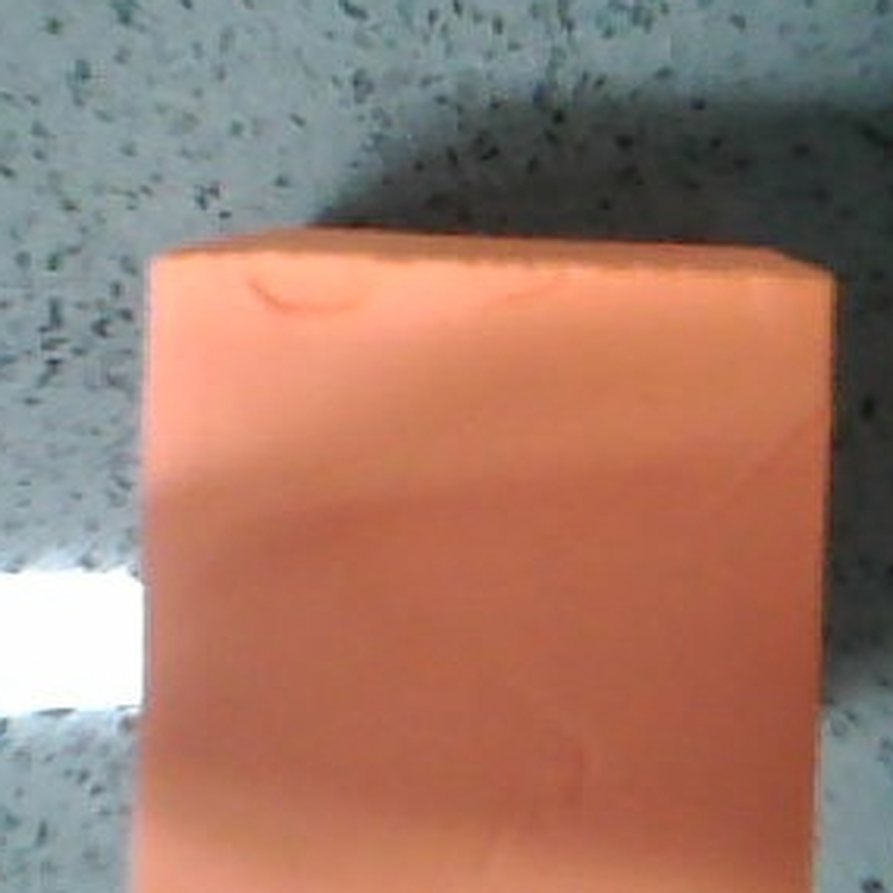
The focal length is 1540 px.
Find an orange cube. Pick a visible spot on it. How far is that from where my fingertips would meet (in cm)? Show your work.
Where the fingertips would meet: at (461, 747), depth ≈ 11.7 cm
Orange cube: at (484, 565), depth ≈ 13.5 cm
Ahead = object depth - fingertip depth = 13.5 - 11.7 = 1.8 cm
Right of the fingertips ≈ 0.2 cm
Down from the fingertips ≈ -1.1 cm
Distance = √(ahead² + right² + down²) = √(1.8² + 0.2² + (-1.1)²) = 2.1 cm
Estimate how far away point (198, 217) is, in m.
0.196
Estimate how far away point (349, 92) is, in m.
0.193
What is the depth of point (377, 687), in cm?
13.6
